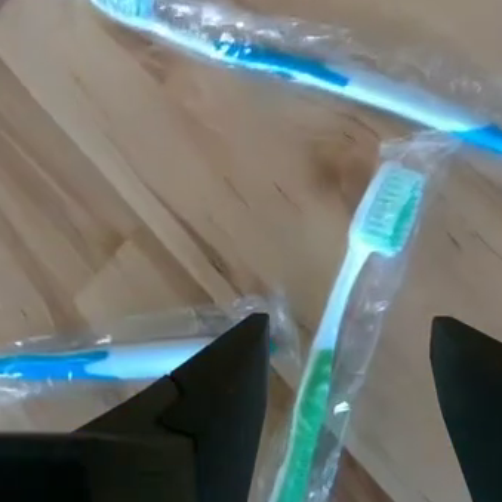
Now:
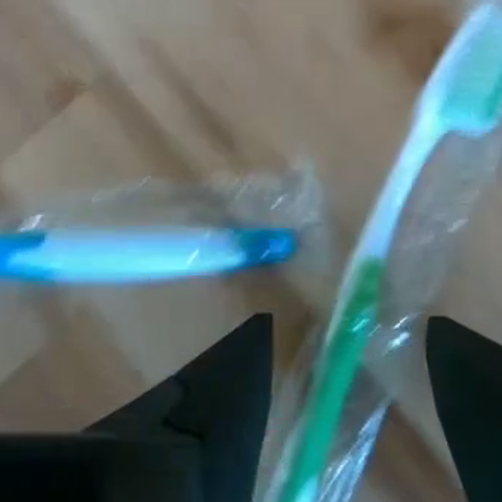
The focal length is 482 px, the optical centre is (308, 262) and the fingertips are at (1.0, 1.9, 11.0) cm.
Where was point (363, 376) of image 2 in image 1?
[324, 430]
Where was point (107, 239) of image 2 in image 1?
[150, 351]
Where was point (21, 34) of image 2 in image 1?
[81, 202]
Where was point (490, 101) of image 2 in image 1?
[397, 232]
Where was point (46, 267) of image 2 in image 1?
[112, 372]
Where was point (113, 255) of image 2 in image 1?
[155, 363]
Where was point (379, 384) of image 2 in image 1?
[335, 436]
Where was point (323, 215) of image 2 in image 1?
[290, 319]
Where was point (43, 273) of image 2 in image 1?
[111, 375]
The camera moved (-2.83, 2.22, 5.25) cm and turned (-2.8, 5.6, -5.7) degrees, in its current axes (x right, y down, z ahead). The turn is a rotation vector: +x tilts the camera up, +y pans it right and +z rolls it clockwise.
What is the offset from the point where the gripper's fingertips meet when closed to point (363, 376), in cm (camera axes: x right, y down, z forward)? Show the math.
In image 1: (324, 430)
Lens distortion: small
With the camera's turn undone = (324, 430) rotated by (2.8, -5.6, 5.7) degrees = (262, 403)
Disparity in x = 262 − 363 = -101 px
Pixels from centre = 262 − 308 = -46 px
Depth = (focal length × move right − pixels from centre × move ahead) ÷ disparity = (482 × (-2.83) − (-46) × 5.25) ÷ (-101) = (-1364.06 − (-241.5)) ÷ (-101) = -1122.56 ÷ (-101) = 11.1 cm
Right of the camera = (x − centre x) × depth ÷ focal length = (363 − 308) × 11.1 ÷ 482 = 1.3 cm
Down from the camera = (y − centre y) × depth ÷ focal length = (376 − 262) × 11.1 ÷ 482 = 2.6 cm
From the fingertips = (right, down, depth) − fingertips = (1.3, 2.6, 11.1) − (1.0, 1.9, 11.0) = (0.3, 0.7, 0.1) cm
Would closing now pinch that exact spot? yes
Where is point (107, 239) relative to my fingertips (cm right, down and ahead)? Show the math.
In image 1: (150, 351)
Lens distortion: small
With the camera's turn undone = (150, 351) rotated by (2.8, -5.6, 5.7) degrees = (90, 311)
Disparity in y = 311 − 239 = 72 px
Pixels from centre = 311 − 262 = 49 px
Depth = (focal length × move down − pixels from centre × move ahead) ÷ disparity = (482 × 2.22 − 49 × 5.25) ÷ 72 = (1070.04 − 257.25) ÷ 72 = 812.79 ÷ 72 = 11.3 cm
Right of the camera = (x − centre x) × depth ÷ focal length = (107 − 308) × 11.3 ÷ 482 = -4.7 cm
Down from the camera = (y − centre y) × depth ÷ focal length = (239 − 262) × 11.3 ÷ 482 = -0.5 cm
From the fingertips = (right, down, depth) − fingertips = (-4.7, -0.5, 11.3) − (1.0, 1.9, 11.0) = (-5.7, -2.4, 0.3) cm
Would closing now pinch that exact spot? no
